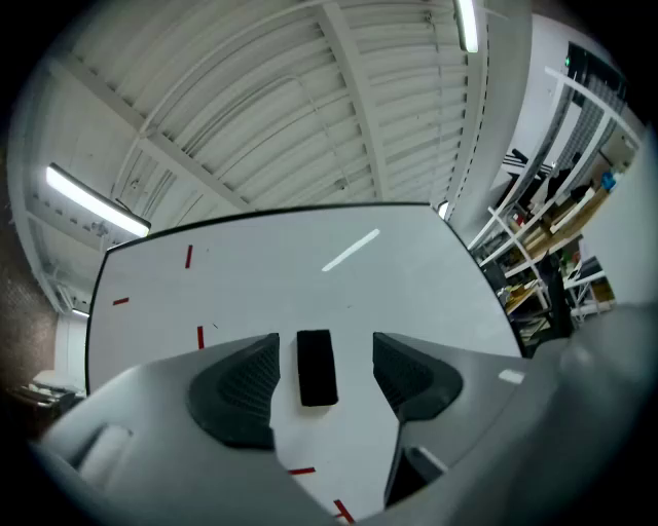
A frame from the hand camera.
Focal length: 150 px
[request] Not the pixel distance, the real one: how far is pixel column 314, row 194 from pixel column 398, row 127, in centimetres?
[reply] 128.0
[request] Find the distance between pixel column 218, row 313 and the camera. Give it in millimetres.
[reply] 234
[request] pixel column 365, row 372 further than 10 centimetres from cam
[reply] yep
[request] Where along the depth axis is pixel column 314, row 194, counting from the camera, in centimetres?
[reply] 185.6
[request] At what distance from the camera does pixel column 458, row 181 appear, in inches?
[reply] 87.4
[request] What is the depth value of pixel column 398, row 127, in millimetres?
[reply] 1332
